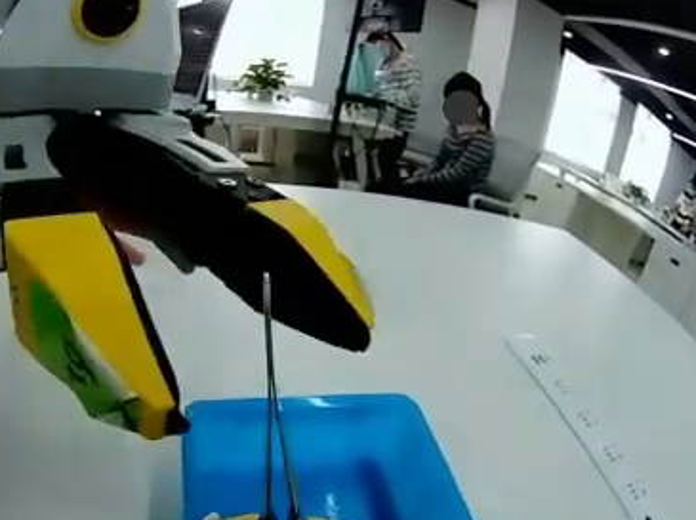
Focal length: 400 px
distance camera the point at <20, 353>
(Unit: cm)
about 22.5 centimeters
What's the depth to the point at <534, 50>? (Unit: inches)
about 136.9 inches
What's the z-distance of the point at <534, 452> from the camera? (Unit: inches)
about 10.1 inches
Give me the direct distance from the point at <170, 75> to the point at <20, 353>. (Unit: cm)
about 24.2 centimeters
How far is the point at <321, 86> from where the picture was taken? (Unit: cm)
about 410.6 centimeters
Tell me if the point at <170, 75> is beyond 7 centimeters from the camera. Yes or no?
yes
